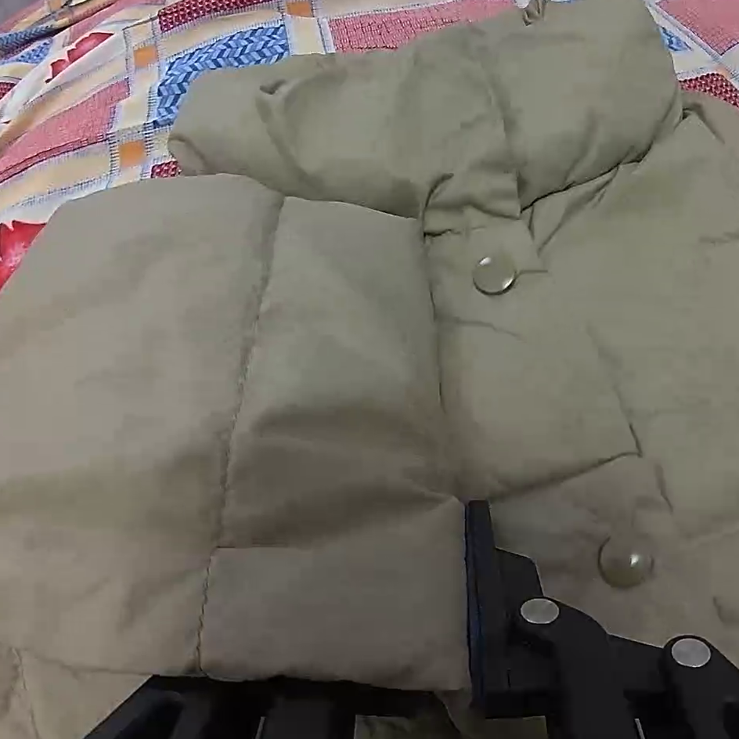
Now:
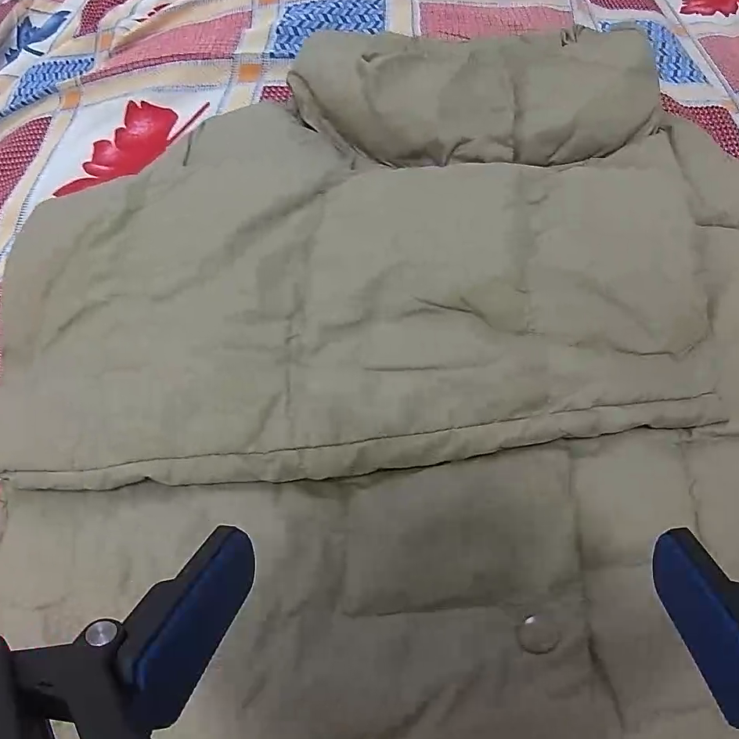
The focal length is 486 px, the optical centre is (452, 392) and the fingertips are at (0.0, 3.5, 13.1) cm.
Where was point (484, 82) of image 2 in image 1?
[441, 90]
